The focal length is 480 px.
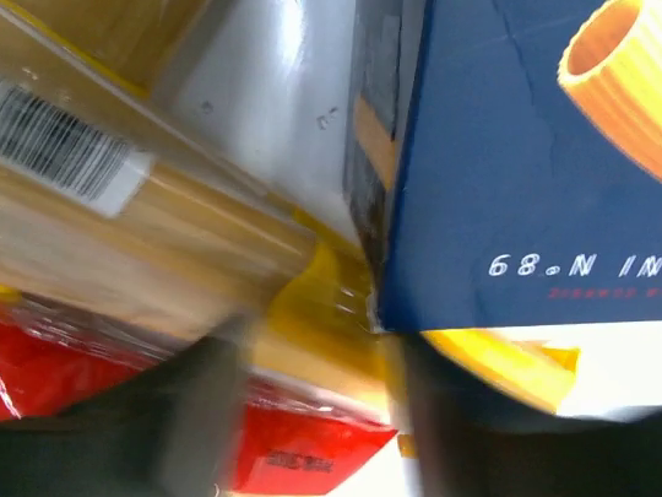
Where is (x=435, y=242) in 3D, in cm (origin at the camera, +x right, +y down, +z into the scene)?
(2.4, -0.1, 10.9)

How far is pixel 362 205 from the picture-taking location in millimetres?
137

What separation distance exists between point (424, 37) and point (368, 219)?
0.181ft

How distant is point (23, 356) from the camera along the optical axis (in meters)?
0.142

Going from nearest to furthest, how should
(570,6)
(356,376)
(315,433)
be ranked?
(570,6) → (356,376) → (315,433)

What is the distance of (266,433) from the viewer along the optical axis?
0.613 feet

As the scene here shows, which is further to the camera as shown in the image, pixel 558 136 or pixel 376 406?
pixel 376 406

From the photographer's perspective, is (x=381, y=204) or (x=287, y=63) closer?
(x=381, y=204)

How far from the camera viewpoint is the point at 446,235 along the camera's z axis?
4.25 inches

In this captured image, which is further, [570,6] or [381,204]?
[381,204]

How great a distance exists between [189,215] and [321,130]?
0.229 feet

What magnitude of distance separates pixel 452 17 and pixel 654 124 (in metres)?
0.047

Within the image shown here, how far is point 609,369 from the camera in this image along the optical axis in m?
0.238

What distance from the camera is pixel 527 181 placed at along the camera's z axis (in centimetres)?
10.0

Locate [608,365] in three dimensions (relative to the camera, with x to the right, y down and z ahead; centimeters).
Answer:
(13.9, 5.8, 23.6)

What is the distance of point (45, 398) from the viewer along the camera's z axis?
0.468 ft

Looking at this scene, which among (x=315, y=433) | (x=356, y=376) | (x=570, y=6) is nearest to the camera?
(x=570, y=6)

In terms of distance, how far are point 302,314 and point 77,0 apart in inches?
3.82

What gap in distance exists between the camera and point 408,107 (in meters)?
0.091

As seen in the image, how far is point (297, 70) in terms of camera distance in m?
0.157

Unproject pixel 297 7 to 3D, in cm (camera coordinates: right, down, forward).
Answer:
(-1.0, -7.4, 14.9)

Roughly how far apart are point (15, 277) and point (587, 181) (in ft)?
0.432

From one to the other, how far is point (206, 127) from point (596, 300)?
0.128 m
